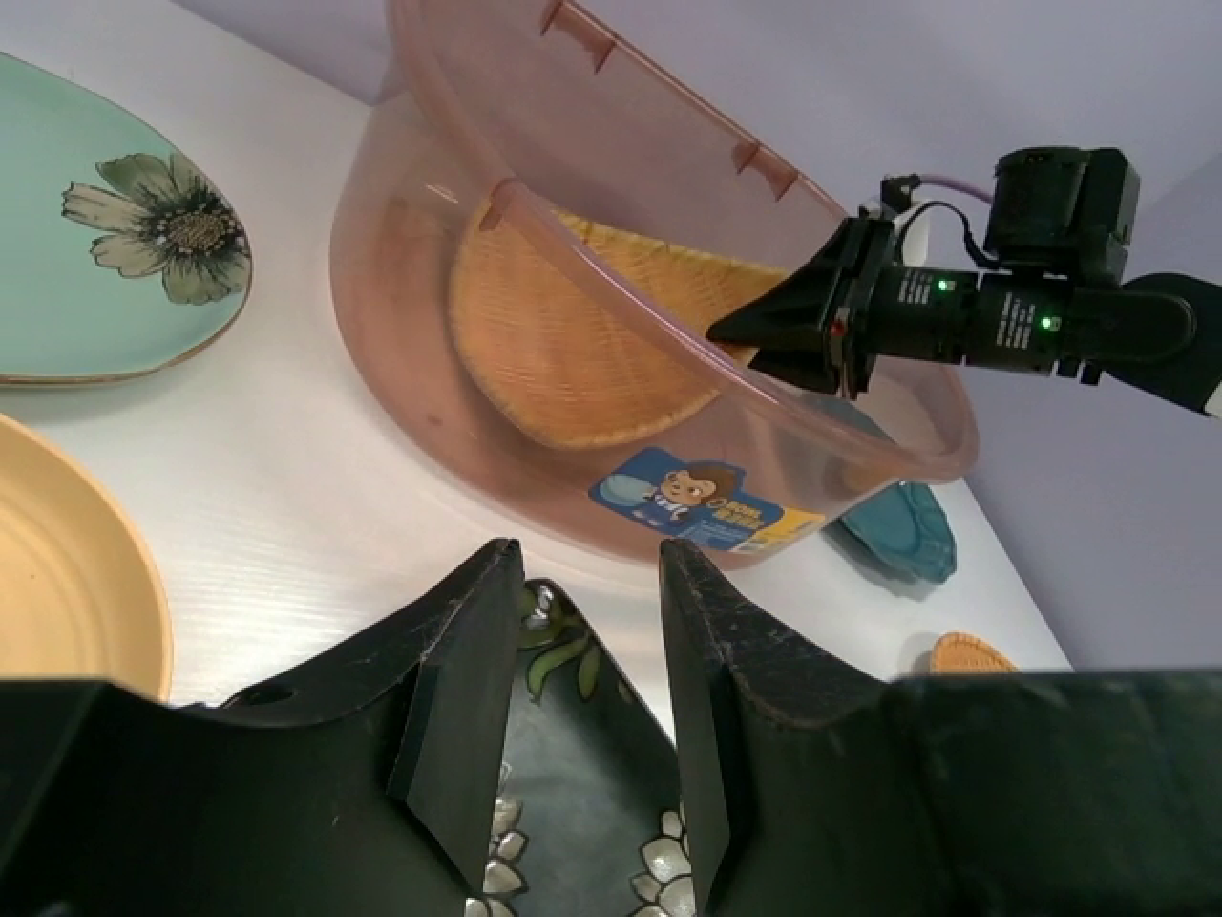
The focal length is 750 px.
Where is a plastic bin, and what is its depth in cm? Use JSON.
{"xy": [520, 113], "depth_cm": 51.4}
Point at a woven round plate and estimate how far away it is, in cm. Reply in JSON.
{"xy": [961, 654], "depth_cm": 58.2}
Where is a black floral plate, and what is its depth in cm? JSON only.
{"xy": [587, 841], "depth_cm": 30.1}
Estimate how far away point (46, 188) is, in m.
0.330
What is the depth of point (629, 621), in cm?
40.5
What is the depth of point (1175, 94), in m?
0.706
